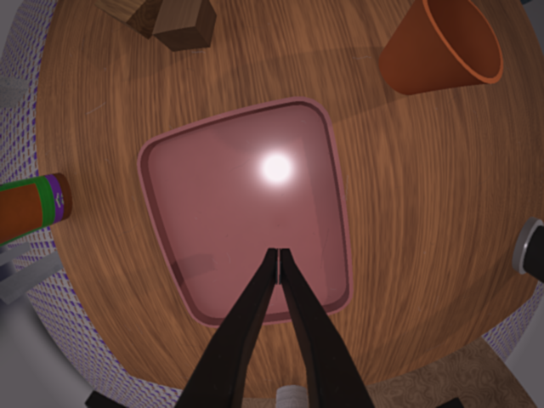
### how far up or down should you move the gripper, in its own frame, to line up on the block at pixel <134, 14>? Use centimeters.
18.8 cm up

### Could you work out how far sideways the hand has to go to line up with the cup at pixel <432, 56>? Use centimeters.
8.1 cm to the right

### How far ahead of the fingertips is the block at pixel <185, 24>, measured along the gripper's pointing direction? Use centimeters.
0.6 cm

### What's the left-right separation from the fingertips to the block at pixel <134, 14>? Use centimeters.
11.5 cm to the left

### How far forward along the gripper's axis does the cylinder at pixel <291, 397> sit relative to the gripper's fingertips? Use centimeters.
2.6 cm

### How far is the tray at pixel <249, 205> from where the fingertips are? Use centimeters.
5.2 cm

